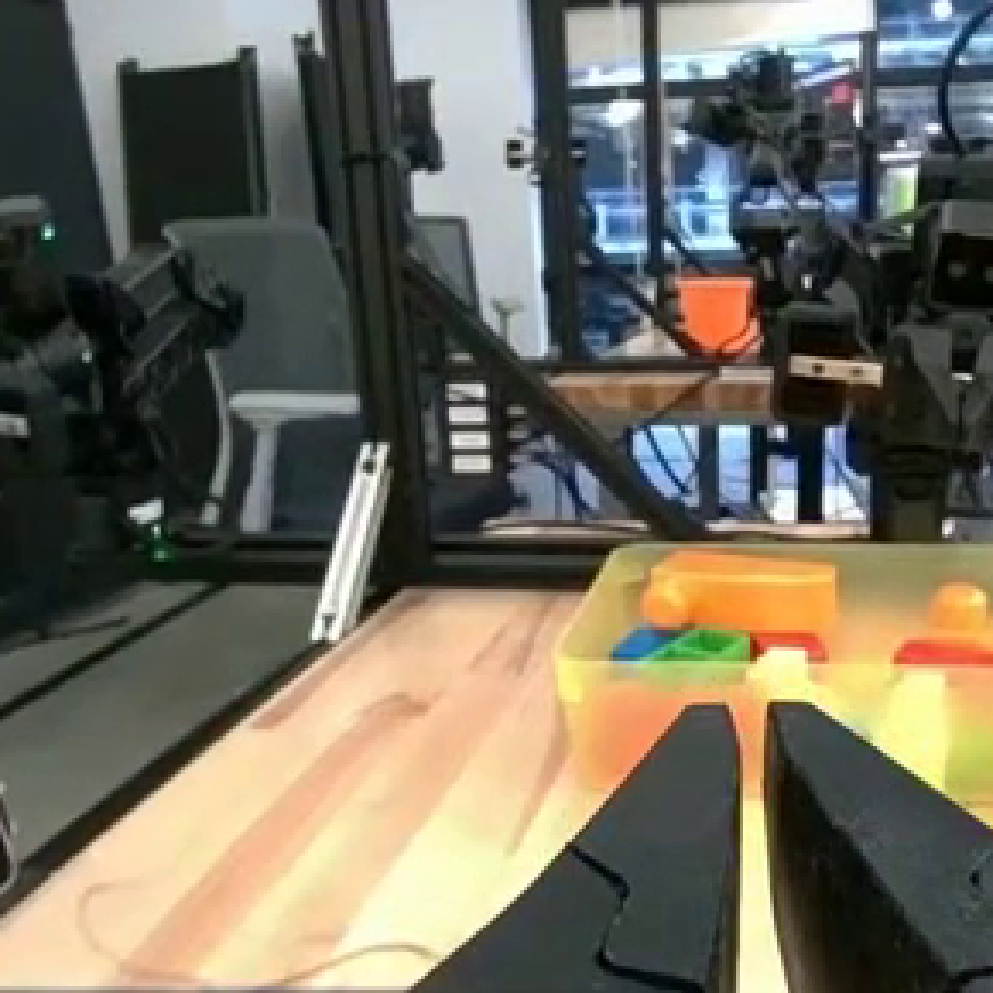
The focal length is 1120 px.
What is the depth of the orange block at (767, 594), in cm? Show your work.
True size: about 10.1 cm
Edge pixels: (650, 585), (837, 600)
Apparent size = sqrt((837 - 650)^2 + (600 - 585)^2) = 188 px
Depth = focal length * true size / apparent size = 1120 * 10.1 / 188 = 60.2 cm
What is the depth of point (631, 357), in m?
1.98
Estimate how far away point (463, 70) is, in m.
3.84
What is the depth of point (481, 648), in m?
0.69
